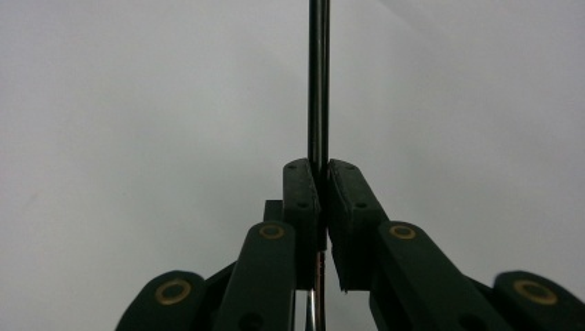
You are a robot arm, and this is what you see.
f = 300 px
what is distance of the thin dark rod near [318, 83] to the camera about 8.7 cm
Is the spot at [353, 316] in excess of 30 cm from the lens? no
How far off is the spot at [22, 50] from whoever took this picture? about 18.6 cm
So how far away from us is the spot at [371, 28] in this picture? about 18.0 cm
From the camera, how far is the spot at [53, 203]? about 17.2 cm
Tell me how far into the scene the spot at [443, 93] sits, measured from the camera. about 17.4 cm
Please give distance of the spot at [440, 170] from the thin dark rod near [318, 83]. about 11.5 cm
